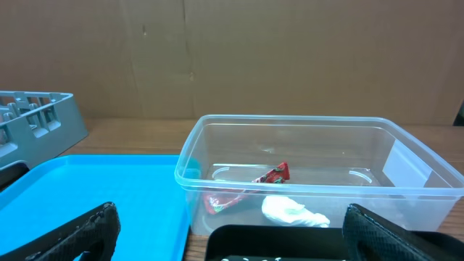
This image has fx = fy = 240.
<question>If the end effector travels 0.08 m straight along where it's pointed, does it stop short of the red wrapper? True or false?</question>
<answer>True</answer>
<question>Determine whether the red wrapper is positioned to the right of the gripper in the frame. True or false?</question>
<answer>False</answer>
